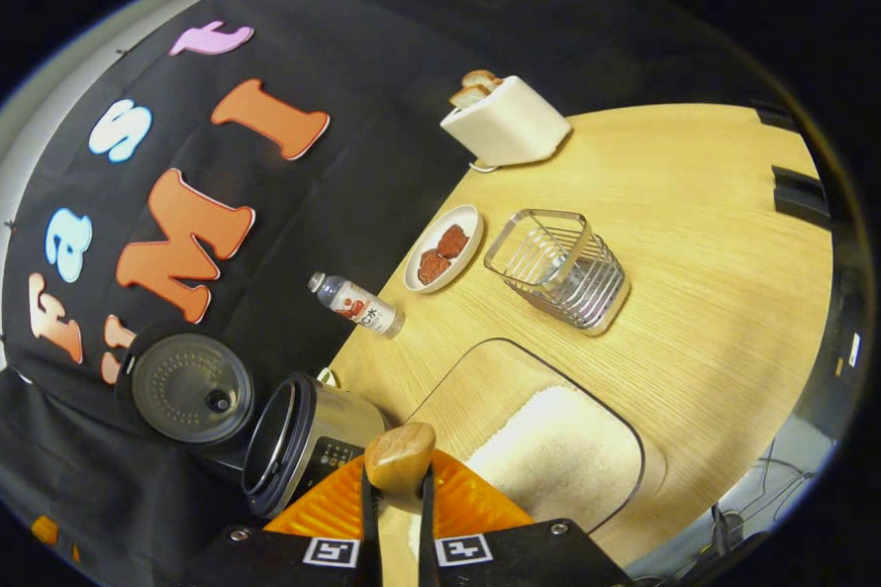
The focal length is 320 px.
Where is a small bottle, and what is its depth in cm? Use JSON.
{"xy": [340, 293], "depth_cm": 53.9}
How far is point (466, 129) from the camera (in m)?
0.468
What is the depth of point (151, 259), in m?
0.635
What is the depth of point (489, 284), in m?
0.435
